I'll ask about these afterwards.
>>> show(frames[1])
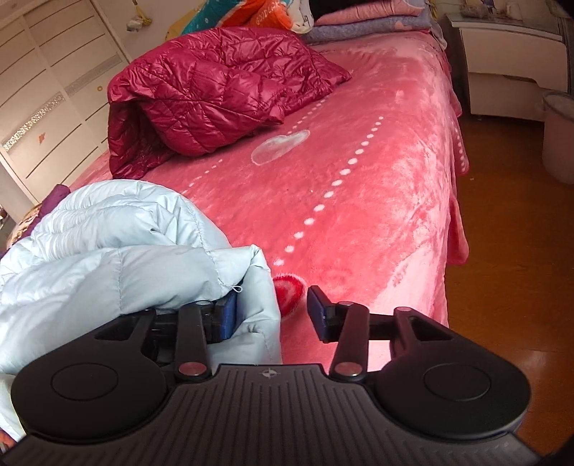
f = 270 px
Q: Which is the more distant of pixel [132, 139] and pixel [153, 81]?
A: Pixel [132, 139].
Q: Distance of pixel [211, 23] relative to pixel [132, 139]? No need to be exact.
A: 84 cm.
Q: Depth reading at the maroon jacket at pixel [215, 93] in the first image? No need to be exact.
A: 31 cm.
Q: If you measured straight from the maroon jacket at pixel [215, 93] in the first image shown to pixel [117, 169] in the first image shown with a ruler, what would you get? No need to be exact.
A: 24 cm.
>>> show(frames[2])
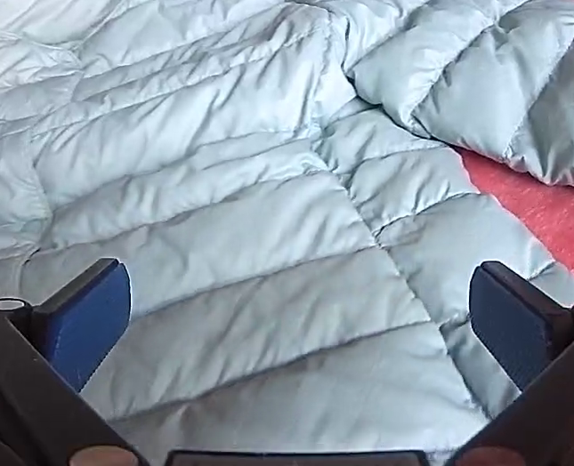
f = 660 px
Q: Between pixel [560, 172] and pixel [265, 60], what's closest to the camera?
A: Pixel [560, 172].
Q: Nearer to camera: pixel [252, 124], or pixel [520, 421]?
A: Pixel [520, 421].
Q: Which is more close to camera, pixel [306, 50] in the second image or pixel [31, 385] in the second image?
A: Pixel [31, 385] in the second image.
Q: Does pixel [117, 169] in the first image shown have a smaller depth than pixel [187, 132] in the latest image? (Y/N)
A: N.
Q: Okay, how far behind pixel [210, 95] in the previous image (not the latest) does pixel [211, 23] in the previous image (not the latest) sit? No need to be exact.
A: 51 cm.
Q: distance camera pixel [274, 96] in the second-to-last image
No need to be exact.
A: 32 cm.
